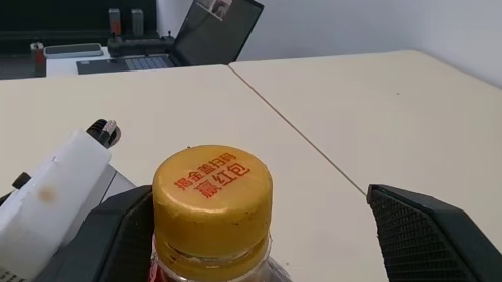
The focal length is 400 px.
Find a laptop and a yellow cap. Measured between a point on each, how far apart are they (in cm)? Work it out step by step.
Laptop: at (222, 16), depth ≈ 89.3 cm
Yellow cap: at (211, 189), depth ≈ 8.7 cm
Offset across the image ≈ 33.2 cm
Depth offset = 89.3 − 8.7 = 80.6 cm
Straight-line distance = √(offset across the image² + depth offset²) = √(33.2² + 80.6²) = 87.2 cm
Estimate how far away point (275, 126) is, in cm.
45.0
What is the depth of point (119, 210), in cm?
7.7
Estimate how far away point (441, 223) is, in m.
0.07
